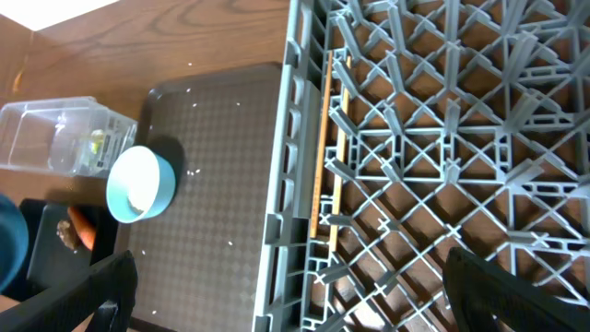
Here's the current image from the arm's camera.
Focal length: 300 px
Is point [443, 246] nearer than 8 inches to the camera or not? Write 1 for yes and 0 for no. 0
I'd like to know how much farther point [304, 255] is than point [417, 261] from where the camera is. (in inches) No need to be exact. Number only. 2
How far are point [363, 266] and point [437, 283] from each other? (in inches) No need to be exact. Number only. 3
